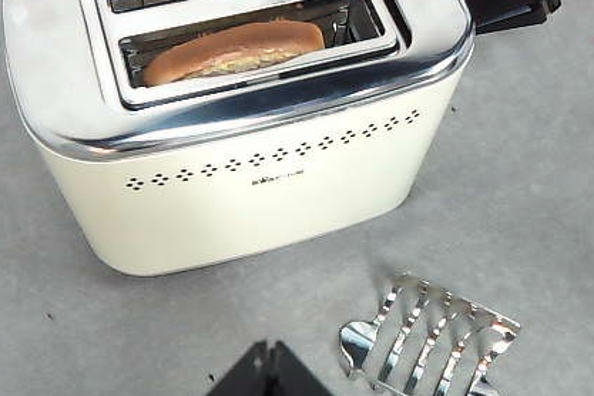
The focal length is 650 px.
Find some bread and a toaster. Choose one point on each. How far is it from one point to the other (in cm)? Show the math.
Bread: at (259, 44), depth: about 32.9 cm
Toaster: at (202, 170), depth: about 34.1 cm
Offset across the image: about 7.0 cm
Depth offset = 34.1 - 32.9 = 1.2 cm
Straight-line distance = sqrt(offset across the image^2 + depth offset^2) = sqrt(7.0^2 + 1.2^2) = 7.1 cm
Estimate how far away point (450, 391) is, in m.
0.446
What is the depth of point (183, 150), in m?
0.321
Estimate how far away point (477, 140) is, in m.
0.536
